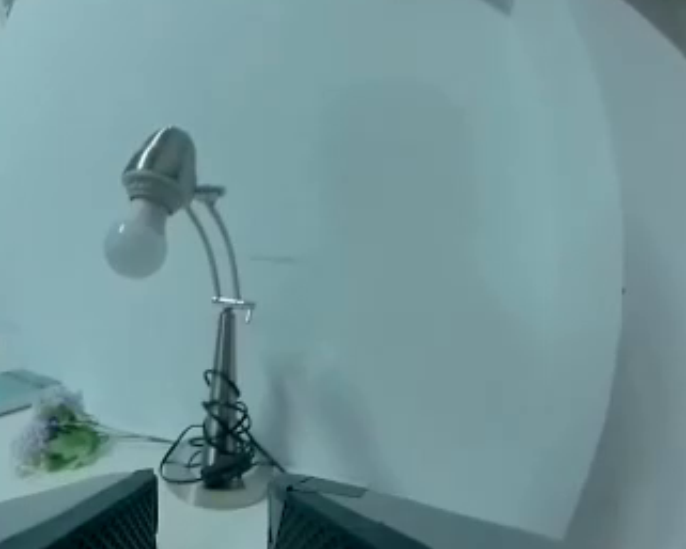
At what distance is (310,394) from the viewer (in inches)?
17.15

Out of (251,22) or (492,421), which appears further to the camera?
(251,22)

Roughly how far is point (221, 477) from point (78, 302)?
0.454 meters

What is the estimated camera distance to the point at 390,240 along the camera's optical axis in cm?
44.8

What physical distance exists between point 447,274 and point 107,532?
436 mm

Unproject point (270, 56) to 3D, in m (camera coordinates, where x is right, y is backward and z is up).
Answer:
(-0.093, -0.485, 0.361)

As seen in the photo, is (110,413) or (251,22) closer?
(110,413)

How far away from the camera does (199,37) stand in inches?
19.74

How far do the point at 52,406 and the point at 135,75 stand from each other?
63.5 cm

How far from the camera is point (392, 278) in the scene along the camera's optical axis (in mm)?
444

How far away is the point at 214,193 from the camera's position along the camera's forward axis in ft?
0.853

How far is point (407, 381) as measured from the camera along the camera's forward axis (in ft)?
1.409

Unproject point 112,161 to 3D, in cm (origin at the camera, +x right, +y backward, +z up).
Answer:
(-41.5, -49.4, 23.5)

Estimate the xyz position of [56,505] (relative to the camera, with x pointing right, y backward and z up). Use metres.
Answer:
(-0.067, -0.047, -0.060)

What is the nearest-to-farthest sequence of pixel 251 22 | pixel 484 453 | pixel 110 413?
pixel 484 453
pixel 110 413
pixel 251 22

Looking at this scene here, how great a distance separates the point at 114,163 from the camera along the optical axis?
49.3 centimetres

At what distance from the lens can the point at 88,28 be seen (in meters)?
0.536

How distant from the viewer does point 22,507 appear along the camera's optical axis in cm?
4.0

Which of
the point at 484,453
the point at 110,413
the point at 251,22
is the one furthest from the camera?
the point at 251,22

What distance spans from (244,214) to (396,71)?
30.9 centimetres

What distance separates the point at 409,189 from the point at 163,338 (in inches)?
17.01

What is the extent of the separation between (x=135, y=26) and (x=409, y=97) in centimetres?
58.7

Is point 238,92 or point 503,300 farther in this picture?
point 238,92
